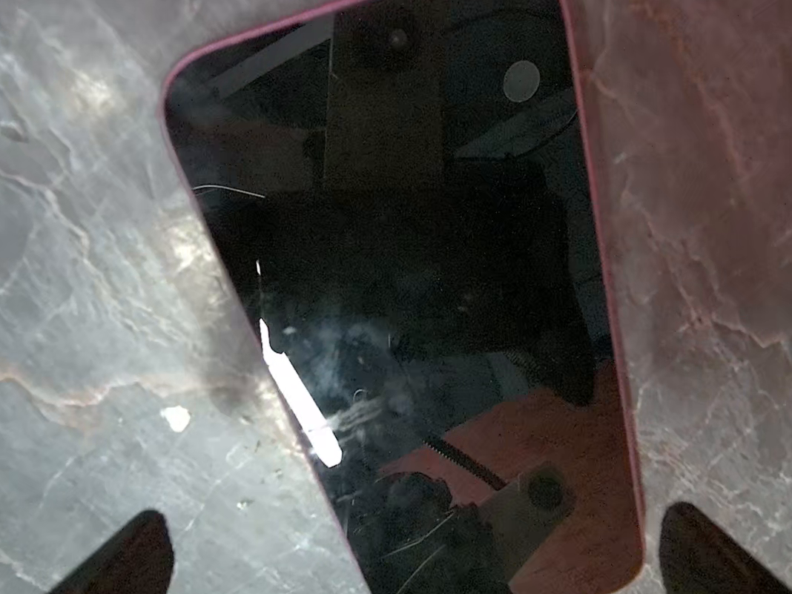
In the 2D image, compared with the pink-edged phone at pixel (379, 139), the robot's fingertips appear lower.
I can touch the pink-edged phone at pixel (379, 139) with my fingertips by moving 0.7 cm left, 6.4 cm up and 2.7 cm forward.
